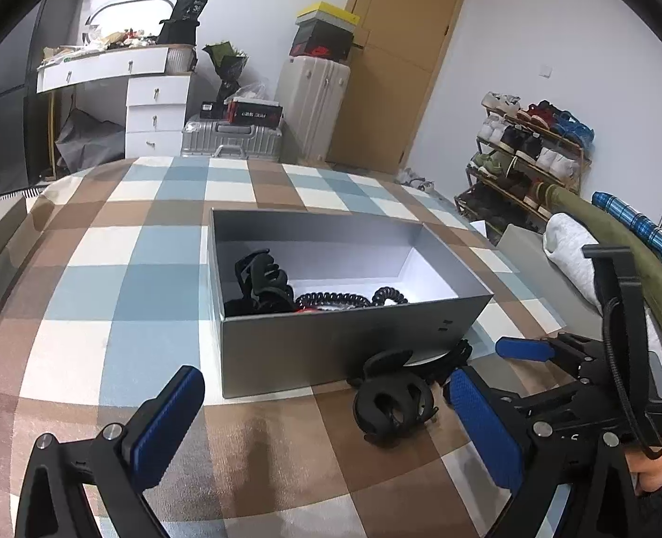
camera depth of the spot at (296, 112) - 136 cm.
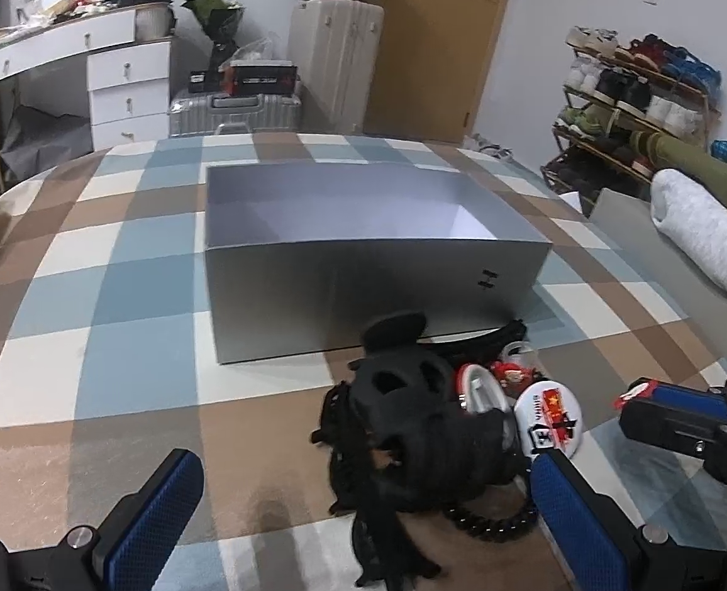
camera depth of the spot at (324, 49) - 130 cm.
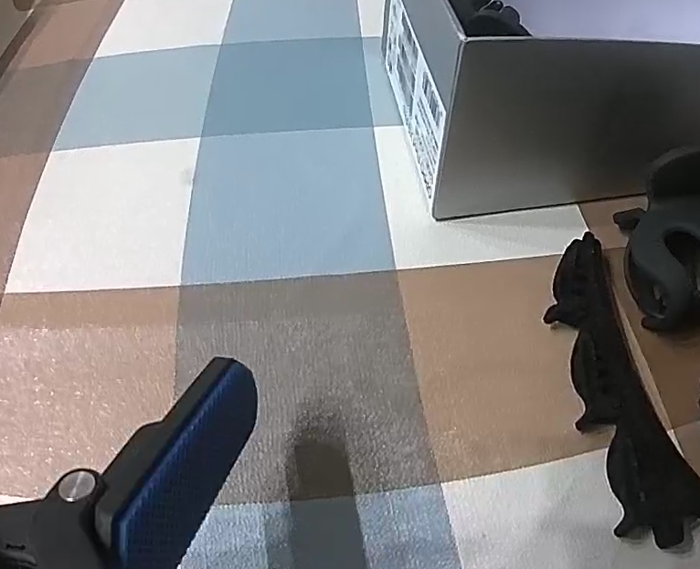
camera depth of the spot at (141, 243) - 17 cm.
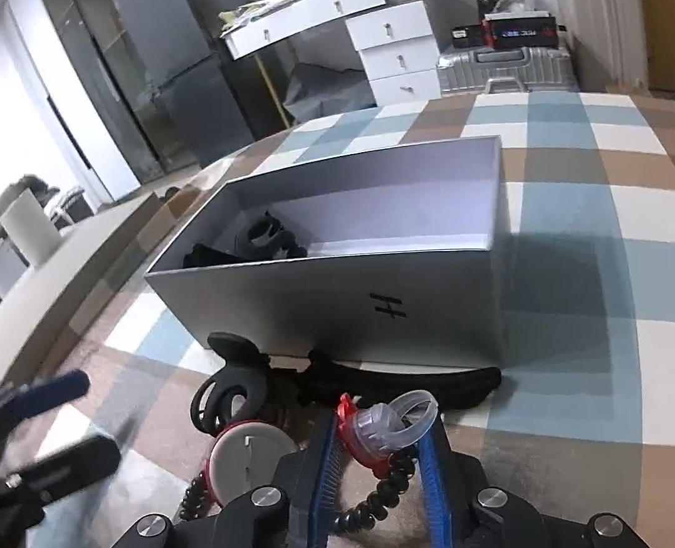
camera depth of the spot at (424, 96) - 149 cm.
